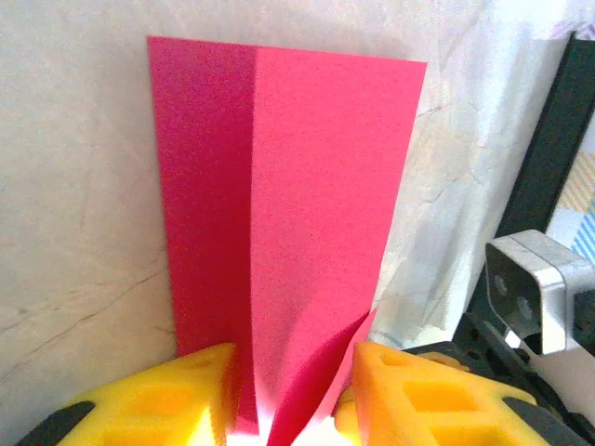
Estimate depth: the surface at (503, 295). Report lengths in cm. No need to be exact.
Around 17 centimeters

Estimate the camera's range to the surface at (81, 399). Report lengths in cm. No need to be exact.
Around 7 centimeters

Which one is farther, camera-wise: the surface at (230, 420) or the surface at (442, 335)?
The surface at (442, 335)

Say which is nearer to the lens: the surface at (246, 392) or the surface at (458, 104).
The surface at (246, 392)

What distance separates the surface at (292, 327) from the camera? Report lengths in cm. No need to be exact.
Around 10 centimeters

